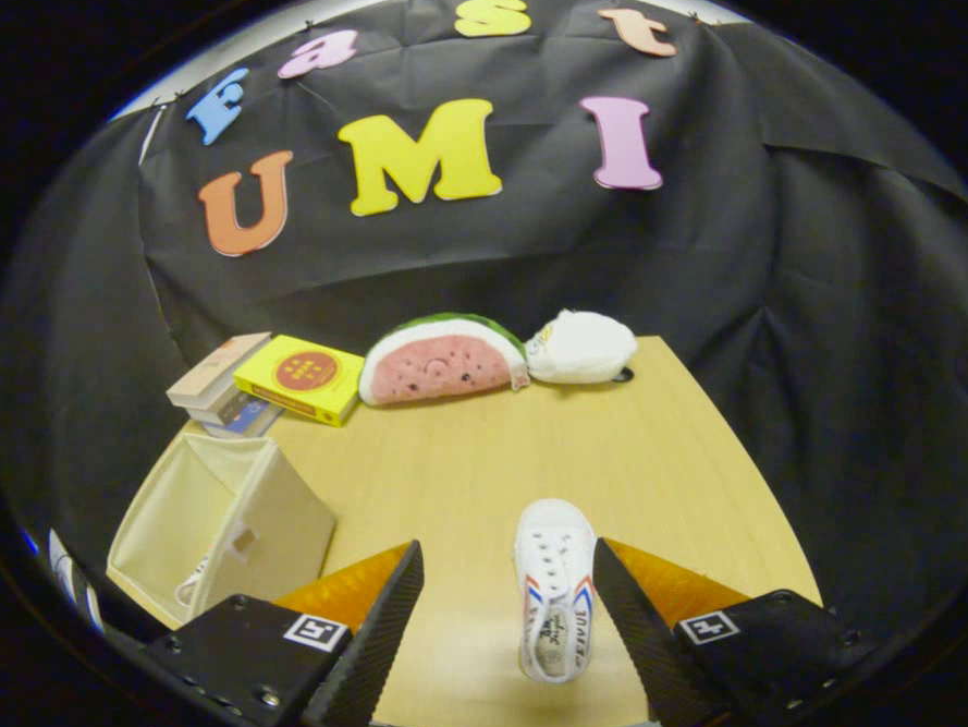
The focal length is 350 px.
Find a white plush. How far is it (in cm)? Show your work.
Pixel: (583, 347)
Edge pixels: (525, 345), (636, 350)
Span in pixels = √((636 − 525)² + (350 − 345)²) = 111 px
True span ≈ 19.2 cm
Depth = focal length × true span ÷ span in pixels = 350 × 19.2 ÷ 111 = 60.5 cm
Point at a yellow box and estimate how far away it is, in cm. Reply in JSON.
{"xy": [303, 376], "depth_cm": 57.9}
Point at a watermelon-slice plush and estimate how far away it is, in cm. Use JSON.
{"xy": [442, 361], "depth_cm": 56.4}
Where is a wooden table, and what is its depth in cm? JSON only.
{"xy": [504, 461], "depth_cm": 46.3}
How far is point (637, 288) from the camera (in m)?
0.792
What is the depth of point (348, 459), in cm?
49.2
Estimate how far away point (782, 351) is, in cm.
71.7
